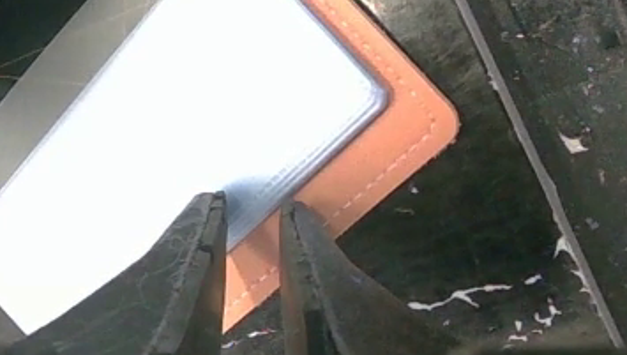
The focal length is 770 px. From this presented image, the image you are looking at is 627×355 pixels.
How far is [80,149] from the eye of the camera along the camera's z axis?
15.3 centimetres

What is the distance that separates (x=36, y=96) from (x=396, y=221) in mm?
77

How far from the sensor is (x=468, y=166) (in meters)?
0.146

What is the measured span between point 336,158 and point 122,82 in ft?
0.145

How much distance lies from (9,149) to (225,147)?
4.8 centimetres

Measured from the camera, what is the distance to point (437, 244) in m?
0.152

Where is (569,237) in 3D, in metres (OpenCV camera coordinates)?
(0.048, 0.011, 0.148)

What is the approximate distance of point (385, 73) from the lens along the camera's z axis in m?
0.140

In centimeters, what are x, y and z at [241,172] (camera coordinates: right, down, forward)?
(-1.4, -0.1, 14.8)

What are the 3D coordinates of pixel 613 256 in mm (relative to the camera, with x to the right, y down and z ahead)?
(59, 15, 157)

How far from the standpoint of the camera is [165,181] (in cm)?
15.2

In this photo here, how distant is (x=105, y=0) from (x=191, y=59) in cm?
2.0

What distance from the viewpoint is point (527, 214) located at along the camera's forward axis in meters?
0.146

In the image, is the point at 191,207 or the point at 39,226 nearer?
the point at 191,207

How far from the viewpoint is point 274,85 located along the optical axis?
141mm

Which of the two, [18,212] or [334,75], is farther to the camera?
[18,212]

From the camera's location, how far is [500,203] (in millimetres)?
147

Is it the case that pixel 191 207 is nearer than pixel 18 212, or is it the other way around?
pixel 191 207

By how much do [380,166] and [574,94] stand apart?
0.039 meters

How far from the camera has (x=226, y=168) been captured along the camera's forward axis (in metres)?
0.148

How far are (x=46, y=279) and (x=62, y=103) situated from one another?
0.134 ft
